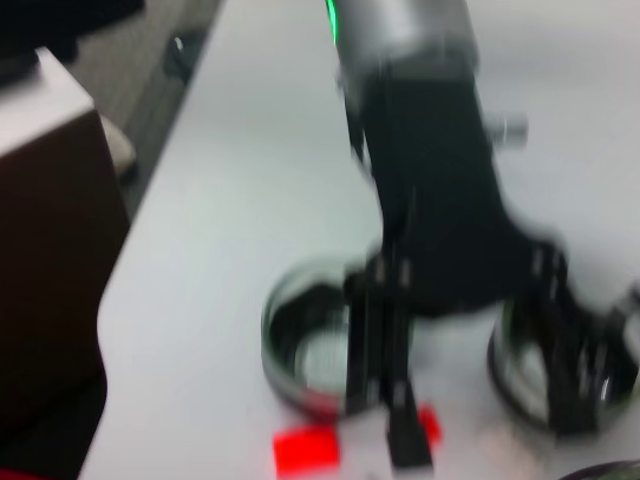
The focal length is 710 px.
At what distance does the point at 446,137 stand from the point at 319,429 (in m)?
0.171

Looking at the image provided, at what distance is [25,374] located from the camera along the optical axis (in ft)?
3.286

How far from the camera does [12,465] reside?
3.489 feet

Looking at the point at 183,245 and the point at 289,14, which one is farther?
the point at 289,14

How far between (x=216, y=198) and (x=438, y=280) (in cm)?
22.5

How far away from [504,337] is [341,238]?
0.123 metres

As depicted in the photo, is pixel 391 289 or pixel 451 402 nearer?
pixel 391 289

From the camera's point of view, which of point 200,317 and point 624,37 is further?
point 624,37

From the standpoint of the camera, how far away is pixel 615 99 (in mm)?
494

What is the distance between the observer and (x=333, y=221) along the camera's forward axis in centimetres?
43.6

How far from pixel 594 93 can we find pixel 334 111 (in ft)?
0.592

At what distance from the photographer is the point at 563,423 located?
0.948 feet

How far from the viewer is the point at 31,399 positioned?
105.4 centimetres

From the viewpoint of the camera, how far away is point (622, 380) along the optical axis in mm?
349

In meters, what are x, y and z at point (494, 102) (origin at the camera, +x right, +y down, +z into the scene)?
(0.119, -0.095, 0.491)

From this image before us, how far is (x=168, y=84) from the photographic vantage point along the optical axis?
4.856 feet

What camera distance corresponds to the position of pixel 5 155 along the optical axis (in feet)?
2.366

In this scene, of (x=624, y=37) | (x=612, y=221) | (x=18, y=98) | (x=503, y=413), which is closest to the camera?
(x=503, y=413)

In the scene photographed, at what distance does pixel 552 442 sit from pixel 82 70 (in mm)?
1360

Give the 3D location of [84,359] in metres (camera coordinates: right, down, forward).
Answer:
(-0.351, 0.178, 1.076)

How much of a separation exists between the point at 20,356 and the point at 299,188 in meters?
0.675

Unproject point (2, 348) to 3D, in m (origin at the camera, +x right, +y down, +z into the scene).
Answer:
(-0.407, 0.140, 0.931)

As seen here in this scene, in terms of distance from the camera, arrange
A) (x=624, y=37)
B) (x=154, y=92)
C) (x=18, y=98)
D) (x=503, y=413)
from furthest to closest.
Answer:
(x=154, y=92), (x=18, y=98), (x=624, y=37), (x=503, y=413)
